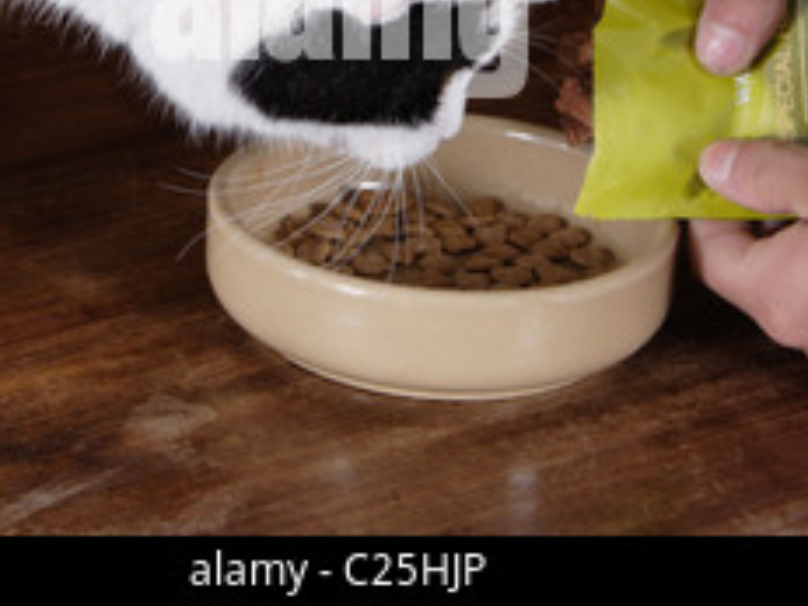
The length of the beige ceramic bowl at <438, 317> is about 13 centimeters.
Relative to the camera, the beige ceramic bowl at <438, 317> sits at a depth of 85 centimeters.
